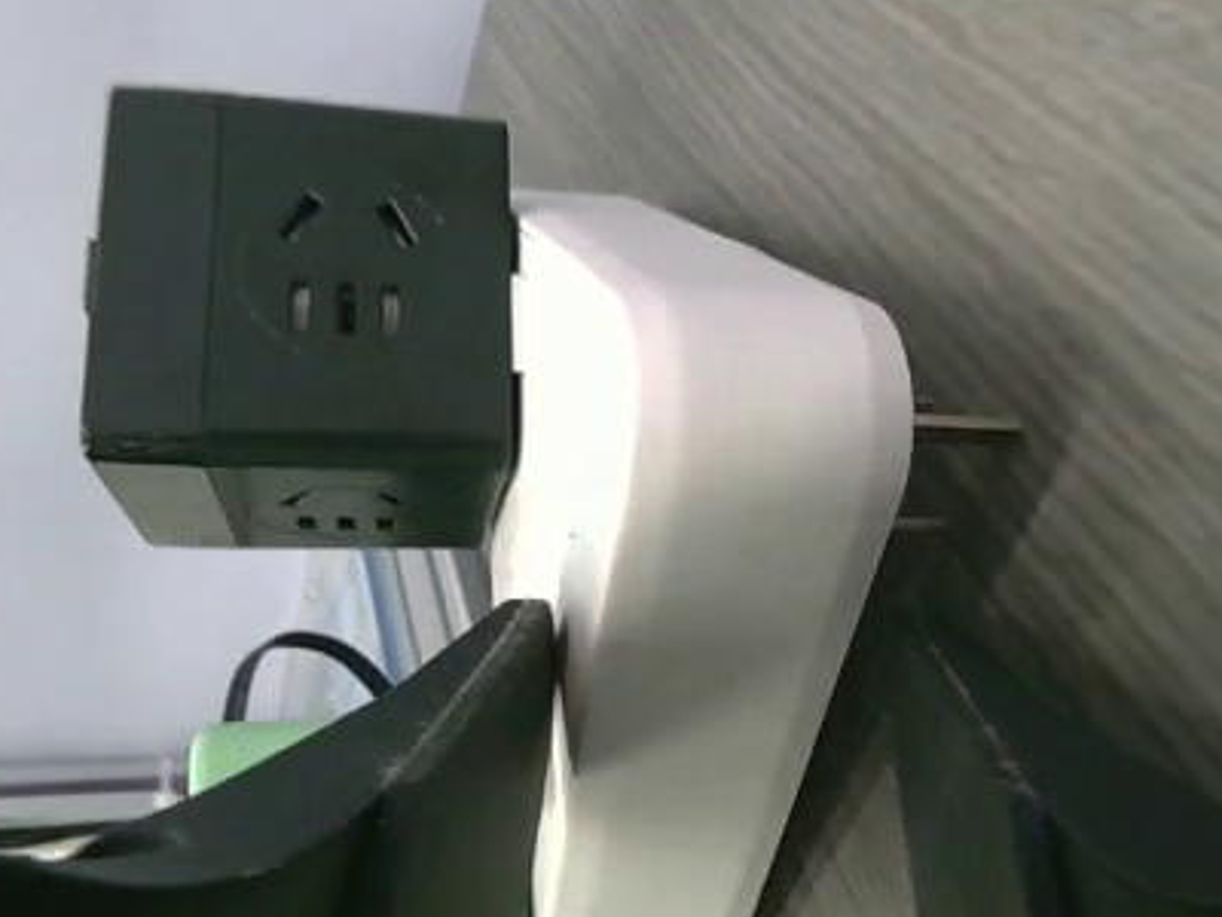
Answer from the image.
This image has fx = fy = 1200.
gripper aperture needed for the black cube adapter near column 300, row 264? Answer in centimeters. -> About 5.4 cm.
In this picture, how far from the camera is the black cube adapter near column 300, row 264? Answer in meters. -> It's about 0.163 m away.
